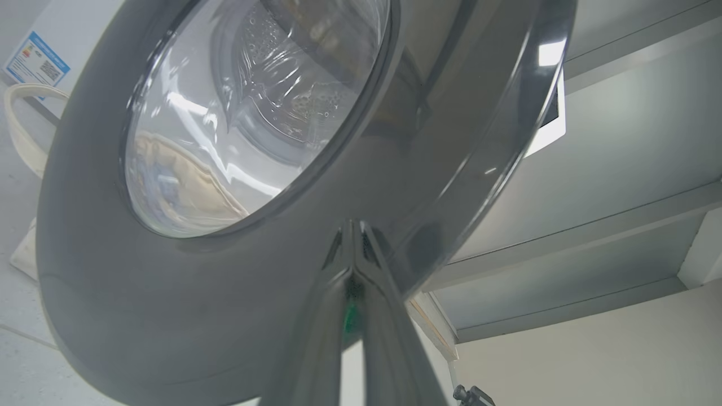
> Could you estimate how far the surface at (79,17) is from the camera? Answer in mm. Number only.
389
